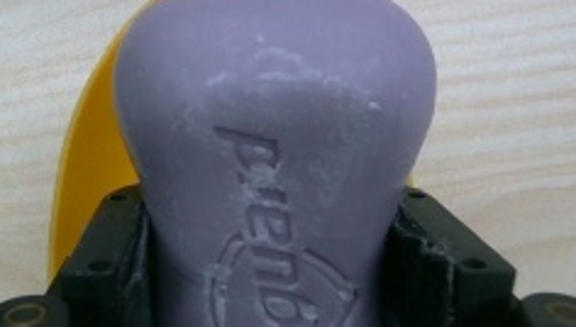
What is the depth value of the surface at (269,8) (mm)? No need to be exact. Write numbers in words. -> Seventy-two millimetres.
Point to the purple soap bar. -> (277,211)
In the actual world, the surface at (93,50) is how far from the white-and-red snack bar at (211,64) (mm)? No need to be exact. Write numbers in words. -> Not in this picture.
